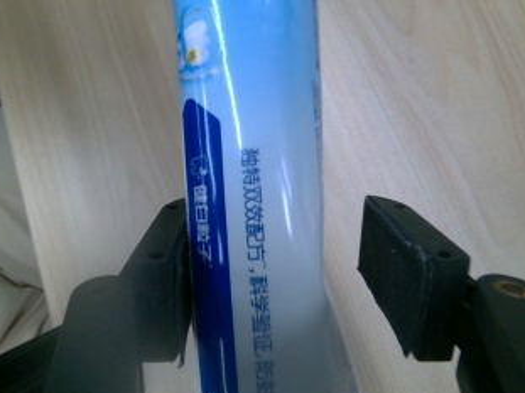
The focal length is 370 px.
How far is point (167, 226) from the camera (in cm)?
8.6
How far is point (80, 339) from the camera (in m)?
0.06
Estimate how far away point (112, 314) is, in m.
0.06
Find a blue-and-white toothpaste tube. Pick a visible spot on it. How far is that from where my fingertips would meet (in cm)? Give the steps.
Where the fingertips would meet: at (278, 223), depth ≈ 11.2 cm
Blue-and-white toothpaste tube: at (270, 349), depth ≈ 7.4 cm
Forward = object depth − fingertip depth = 7.4 − 11.2 = -3.8 cm
Right of the fingertips ≈ -0.4 cm
Down from the fingertips ≈ 2.4 cm
Distance = √(forward² + right² + down²) = √((-3.8)² + (-0.4)² + 2.4²) = 4.5 cm
